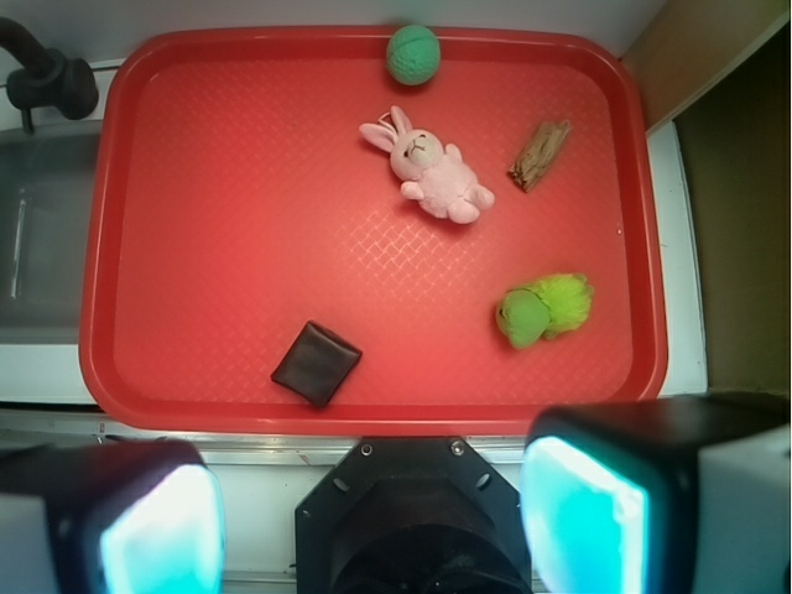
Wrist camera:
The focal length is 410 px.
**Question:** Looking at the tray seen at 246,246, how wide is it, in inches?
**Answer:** 16.3 inches

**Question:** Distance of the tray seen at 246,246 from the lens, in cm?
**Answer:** 29.8 centimetres

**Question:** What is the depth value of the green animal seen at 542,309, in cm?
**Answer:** 26.9 centimetres

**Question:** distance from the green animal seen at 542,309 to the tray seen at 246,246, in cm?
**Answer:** 21.2 centimetres

